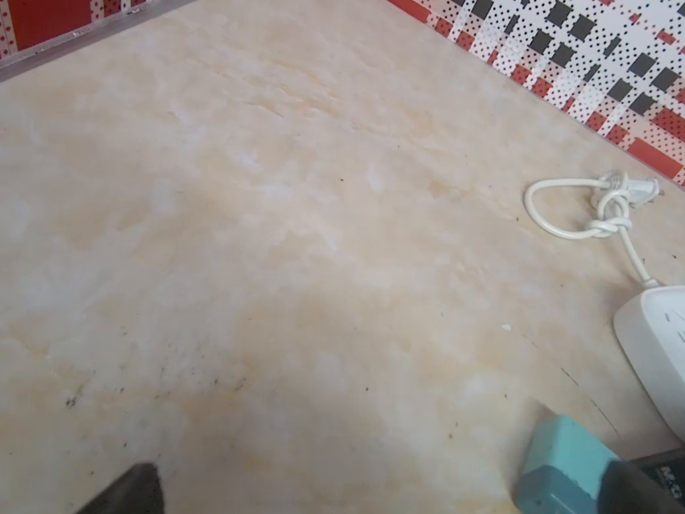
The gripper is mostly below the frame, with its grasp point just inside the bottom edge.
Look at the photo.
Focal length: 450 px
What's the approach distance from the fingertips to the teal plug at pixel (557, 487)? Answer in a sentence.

Looking down the gripper's axis, the fingertips are behind the teal plug at pixel (557, 487) by 72 mm.

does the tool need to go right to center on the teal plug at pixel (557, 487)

yes

